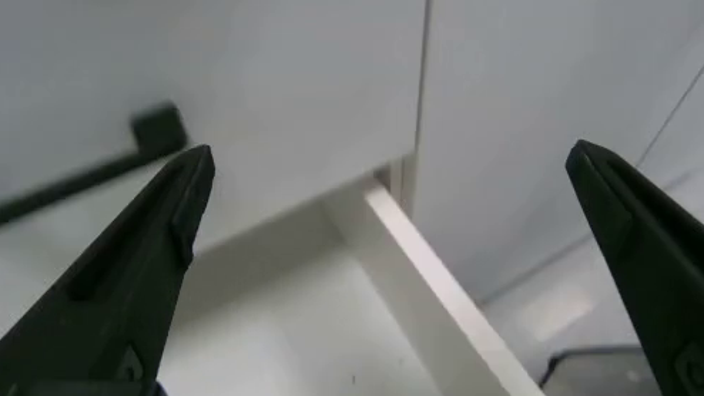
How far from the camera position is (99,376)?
0.07 m

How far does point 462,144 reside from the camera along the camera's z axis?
360 millimetres

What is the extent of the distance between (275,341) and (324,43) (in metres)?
0.30

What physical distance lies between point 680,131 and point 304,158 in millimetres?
636

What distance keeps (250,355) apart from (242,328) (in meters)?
0.03

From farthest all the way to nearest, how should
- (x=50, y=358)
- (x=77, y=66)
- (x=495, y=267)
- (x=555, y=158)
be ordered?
(x=495, y=267) → (x=555, y=158) → (x=77, y=66) → (x=50, y=358)

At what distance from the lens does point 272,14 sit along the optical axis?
0.682 ft

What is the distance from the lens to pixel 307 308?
456 millimetres

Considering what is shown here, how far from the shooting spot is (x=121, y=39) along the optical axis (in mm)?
183

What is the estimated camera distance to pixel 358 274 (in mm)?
475

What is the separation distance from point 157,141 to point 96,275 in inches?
5.36

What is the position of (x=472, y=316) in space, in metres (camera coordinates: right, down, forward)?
(0.080, 0.079, 0.312)

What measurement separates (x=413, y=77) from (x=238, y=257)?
29.1 centimetres

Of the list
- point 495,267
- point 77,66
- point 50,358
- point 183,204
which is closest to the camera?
point 50,358

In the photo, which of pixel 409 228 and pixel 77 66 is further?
pixel 409 228

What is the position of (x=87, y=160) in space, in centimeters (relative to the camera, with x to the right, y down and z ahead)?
(-11.8, -1.7, 21.0)

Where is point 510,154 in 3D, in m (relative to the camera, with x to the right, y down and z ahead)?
(0.141, -0.039, 0.415)

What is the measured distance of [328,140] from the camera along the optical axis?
280 millimetres

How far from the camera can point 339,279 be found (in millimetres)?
472

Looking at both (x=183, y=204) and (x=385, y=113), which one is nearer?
(x=183, y=204)

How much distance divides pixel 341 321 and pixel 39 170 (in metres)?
0.30

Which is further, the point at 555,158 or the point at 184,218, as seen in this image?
the point at 555,158

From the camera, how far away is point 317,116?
26.3 cm
